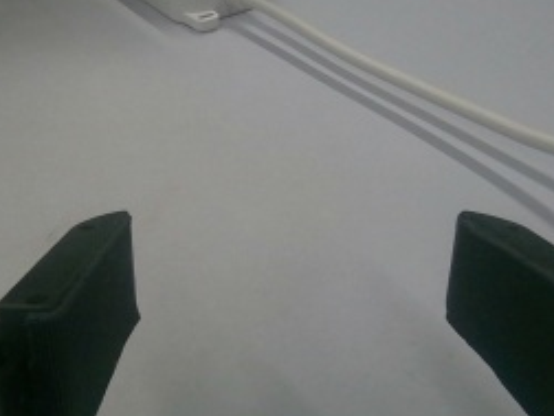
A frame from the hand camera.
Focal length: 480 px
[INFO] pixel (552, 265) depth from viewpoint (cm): 8.2
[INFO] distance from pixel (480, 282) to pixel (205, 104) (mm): 170
